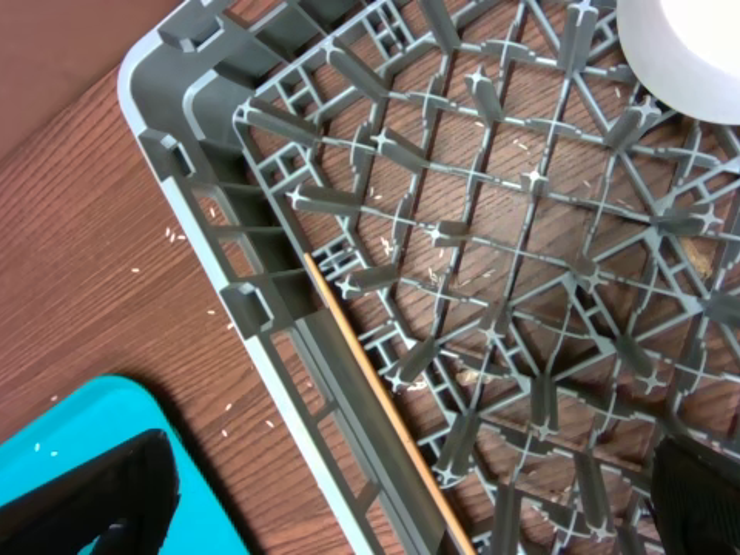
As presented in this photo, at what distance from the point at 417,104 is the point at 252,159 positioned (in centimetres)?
11.9

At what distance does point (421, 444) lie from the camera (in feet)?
1.078

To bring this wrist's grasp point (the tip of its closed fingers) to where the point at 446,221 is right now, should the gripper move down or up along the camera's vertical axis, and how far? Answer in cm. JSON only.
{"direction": "up", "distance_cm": 6.9}

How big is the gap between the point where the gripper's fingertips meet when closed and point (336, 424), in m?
0.200

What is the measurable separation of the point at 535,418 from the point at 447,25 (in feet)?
0.747

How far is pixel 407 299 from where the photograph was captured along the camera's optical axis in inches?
13.16

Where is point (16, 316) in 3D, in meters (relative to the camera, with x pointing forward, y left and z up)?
(0.453, 0.302, -0.034)

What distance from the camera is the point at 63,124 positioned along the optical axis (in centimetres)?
41.8

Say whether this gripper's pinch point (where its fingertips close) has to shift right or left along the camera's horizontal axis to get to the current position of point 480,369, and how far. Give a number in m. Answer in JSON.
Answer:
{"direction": "right", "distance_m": 0.063}

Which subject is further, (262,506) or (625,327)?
(262,506)

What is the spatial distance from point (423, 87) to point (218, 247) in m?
0.162

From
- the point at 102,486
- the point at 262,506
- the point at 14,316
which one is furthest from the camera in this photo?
the point at 14,316

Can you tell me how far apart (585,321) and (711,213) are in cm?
9.2

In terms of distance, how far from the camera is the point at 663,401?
0.286 meters

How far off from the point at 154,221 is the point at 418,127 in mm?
216

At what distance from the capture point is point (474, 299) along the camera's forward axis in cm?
31.7

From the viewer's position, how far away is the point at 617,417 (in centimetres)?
28.8

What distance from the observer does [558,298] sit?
300 mm

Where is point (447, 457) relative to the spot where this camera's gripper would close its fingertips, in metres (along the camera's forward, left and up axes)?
(0.178, -0.035, -0.064)

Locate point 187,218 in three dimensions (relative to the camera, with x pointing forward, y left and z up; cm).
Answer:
(26.6, 9.3, 3.1)

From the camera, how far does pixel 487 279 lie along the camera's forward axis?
314 mm

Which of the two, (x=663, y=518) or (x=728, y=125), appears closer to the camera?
(x=663, y=518)

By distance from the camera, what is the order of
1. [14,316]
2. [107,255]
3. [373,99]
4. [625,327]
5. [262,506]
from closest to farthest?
[625,327] < [373,99] < [262,506] < [107,255] < [14,316]

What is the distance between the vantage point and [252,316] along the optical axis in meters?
0.266

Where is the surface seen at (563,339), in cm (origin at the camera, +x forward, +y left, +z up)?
(30.2, -12.1, -3.9)

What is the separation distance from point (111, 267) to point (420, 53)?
11.40 inches

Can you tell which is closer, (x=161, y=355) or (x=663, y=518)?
(x=663, y=518)
